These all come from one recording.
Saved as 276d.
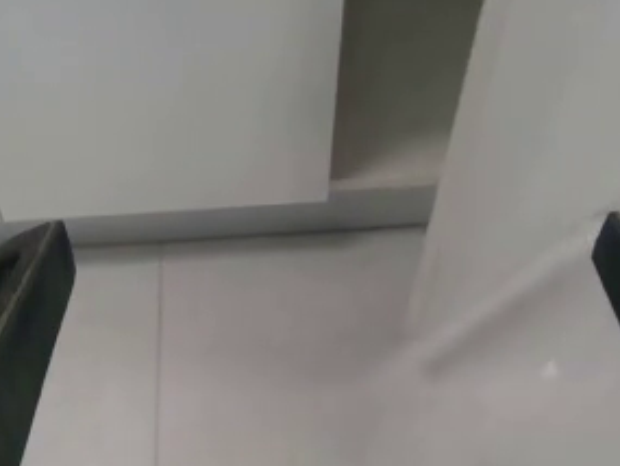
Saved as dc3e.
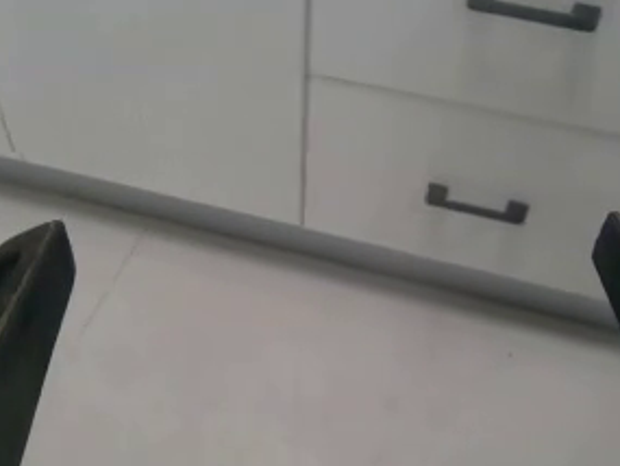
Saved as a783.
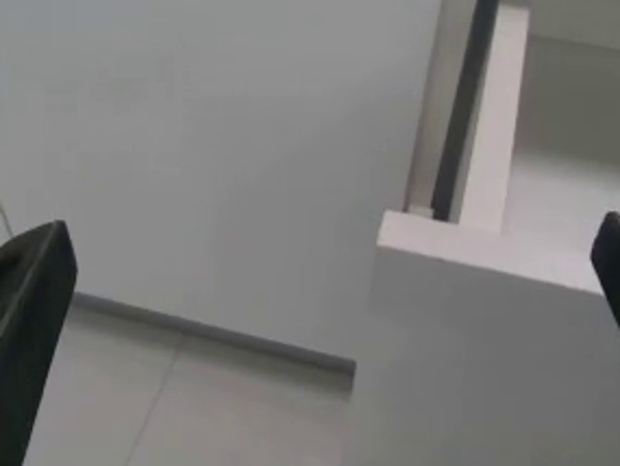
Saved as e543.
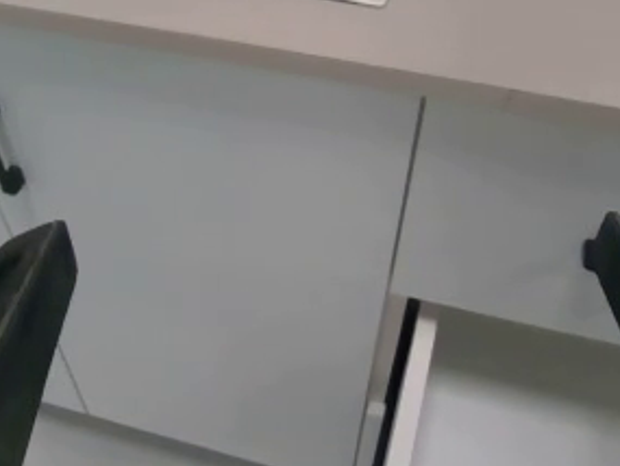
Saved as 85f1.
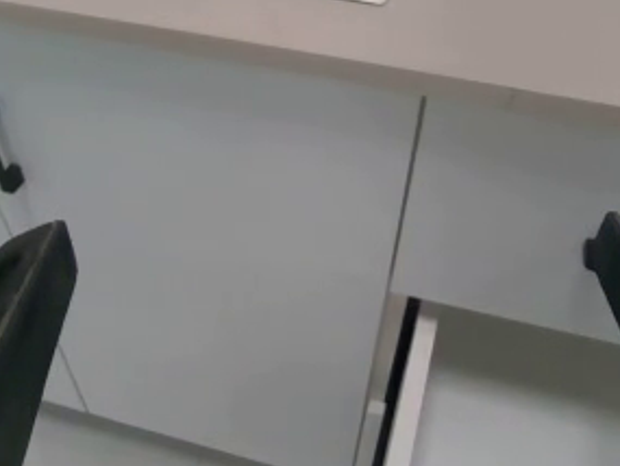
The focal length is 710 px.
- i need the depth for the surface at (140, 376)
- ~34.2 in.
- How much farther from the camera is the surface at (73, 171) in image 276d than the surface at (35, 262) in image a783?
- 26.0 in.
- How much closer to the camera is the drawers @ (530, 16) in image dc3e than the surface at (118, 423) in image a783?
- 7.5 in.
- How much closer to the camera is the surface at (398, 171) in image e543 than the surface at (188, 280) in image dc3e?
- 14.9 in.
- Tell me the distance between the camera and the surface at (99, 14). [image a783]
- ~19.4 in.
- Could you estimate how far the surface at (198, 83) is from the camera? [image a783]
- ~20.3 in.
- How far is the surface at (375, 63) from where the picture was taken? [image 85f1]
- ~17.7 in.
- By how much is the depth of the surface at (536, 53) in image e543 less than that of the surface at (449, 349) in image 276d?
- 14.7 in.
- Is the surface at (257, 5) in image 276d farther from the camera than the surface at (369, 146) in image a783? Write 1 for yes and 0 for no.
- 1
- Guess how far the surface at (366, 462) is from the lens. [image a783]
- ~14.2 in.
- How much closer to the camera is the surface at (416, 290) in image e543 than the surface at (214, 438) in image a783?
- 5.3 in.
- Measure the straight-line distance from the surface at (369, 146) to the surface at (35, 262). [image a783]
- ~16.7 in.
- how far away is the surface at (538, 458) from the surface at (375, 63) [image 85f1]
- ~18.6 in.
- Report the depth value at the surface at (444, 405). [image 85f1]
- ~29.5 in.
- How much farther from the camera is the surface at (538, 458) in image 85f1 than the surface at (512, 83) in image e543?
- 10.9 in.
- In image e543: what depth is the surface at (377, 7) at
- ~19.6 in.
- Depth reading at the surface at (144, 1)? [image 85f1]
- ~19.1 in.
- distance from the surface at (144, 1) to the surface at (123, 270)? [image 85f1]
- ~12.2 in.
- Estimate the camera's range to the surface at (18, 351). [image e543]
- ~3.9 in.
